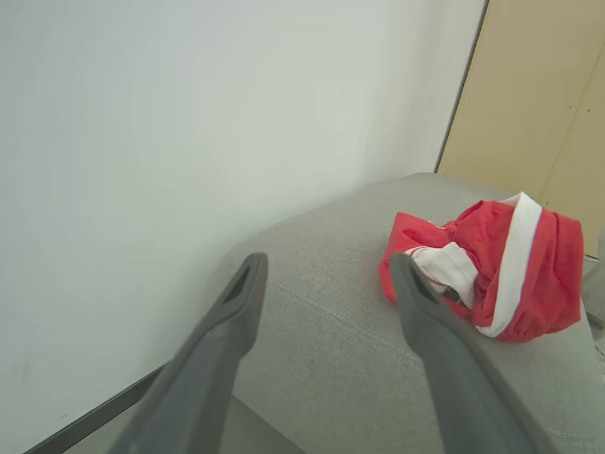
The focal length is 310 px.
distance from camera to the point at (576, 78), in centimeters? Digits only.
99.6
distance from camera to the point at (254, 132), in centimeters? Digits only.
54.2
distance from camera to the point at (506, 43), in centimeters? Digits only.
112.5
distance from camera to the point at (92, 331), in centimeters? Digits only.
46.1
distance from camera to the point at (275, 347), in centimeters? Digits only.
39.2
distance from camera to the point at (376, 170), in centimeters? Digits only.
101.4
